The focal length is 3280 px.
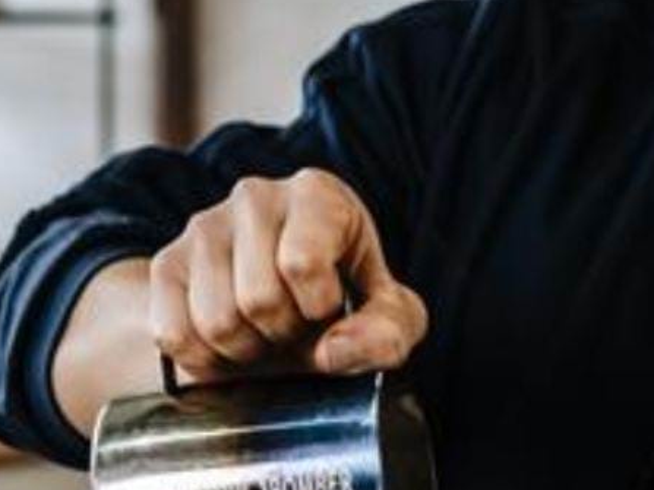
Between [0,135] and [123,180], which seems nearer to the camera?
[123,180]

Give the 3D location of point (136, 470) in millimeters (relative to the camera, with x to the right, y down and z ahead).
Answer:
(-90, 106, 1562)

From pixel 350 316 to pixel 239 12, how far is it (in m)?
2.30

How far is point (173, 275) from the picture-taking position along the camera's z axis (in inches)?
60.5

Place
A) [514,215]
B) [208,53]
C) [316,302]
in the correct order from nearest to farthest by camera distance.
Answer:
[316,302], [514,215], [208,53]

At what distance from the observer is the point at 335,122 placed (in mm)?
1805

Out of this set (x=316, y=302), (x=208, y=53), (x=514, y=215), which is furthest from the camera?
(x=208, y=53)

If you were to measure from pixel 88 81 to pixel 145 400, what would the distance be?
93.3 inches

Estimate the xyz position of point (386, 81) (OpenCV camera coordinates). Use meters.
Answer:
(0.03, -0.09, 1.80)

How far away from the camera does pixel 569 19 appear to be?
1.81 metres

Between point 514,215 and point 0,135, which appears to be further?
point 0,135

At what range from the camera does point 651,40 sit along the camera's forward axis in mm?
1817

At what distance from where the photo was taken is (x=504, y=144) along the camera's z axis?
179cm

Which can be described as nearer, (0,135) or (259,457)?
(259,457)

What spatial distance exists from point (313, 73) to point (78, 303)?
0.74ft

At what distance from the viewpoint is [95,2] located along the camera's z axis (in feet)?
12.8

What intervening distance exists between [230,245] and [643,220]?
324 mm

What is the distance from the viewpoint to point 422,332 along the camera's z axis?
5.04 ft

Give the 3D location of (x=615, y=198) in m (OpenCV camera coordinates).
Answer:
(0.16, -0.03, 1.78)

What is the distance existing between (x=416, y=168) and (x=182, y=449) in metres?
0.30

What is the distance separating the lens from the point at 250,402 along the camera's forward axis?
155 centimetres

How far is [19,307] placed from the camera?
1.72 metres

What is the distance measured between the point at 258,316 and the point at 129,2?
241 cm
